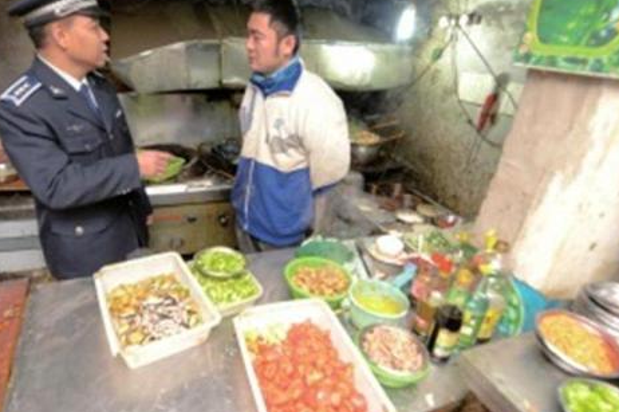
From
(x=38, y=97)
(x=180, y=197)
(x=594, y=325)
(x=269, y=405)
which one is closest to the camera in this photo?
(x=269, y=405)

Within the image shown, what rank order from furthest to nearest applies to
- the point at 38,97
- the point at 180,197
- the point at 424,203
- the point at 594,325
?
the point at 424,203 > the point at 180,197 > the point at 38,97 > the point at 594,325

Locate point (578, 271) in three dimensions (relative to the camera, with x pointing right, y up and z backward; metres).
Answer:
(1.16, -0.29, -1.76)

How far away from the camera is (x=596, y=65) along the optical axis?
141 centimetres

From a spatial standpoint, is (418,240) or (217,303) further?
(418,240)

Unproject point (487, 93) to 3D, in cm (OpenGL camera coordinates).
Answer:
(152, 98, -338)

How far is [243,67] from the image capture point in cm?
325

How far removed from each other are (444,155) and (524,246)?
2.31m

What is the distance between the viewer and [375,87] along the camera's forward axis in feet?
13.1

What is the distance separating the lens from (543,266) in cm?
172

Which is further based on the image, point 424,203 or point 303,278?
point 424,203

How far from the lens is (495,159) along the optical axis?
338 centimetres

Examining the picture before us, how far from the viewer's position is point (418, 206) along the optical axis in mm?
3854

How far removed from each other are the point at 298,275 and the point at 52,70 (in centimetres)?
167

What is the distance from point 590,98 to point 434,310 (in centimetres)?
98

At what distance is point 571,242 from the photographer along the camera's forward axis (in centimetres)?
167

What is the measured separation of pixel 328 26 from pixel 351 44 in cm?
45

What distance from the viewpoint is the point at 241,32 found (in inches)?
137

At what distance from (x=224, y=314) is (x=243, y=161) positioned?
140 centimetres

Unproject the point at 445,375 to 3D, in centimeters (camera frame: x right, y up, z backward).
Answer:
(50, -63, -145)

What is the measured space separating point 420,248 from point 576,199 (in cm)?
71

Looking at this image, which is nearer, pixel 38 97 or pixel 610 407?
pixel 610 407

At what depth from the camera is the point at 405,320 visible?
1.57 m
